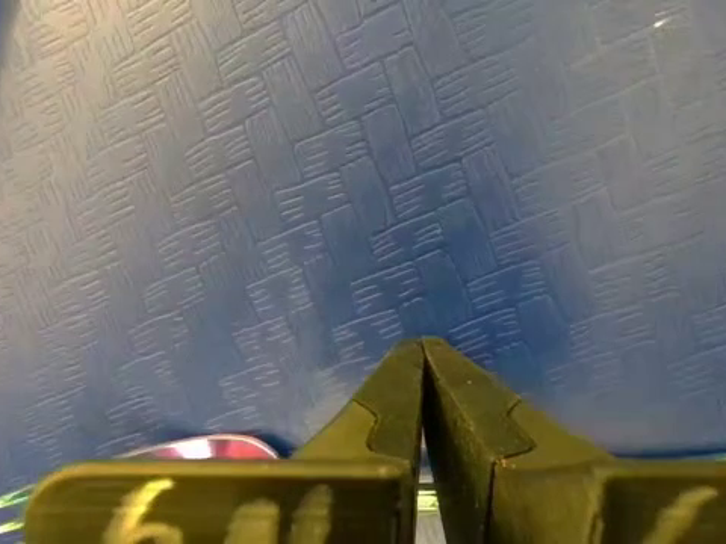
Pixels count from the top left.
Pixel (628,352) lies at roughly 102mm from the camera.
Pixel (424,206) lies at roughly 105mm from the camera.
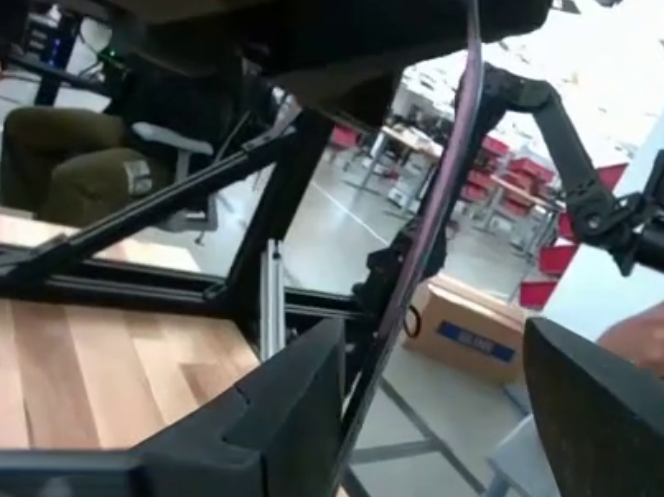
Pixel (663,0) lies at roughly 3550mm from the camera.
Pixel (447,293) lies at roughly 2865mm from the camera.
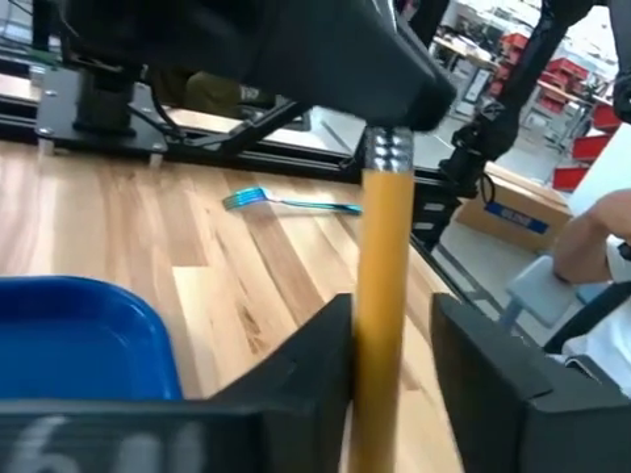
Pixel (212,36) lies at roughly 101mm from the camera.
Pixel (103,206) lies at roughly 431mm from the camera.
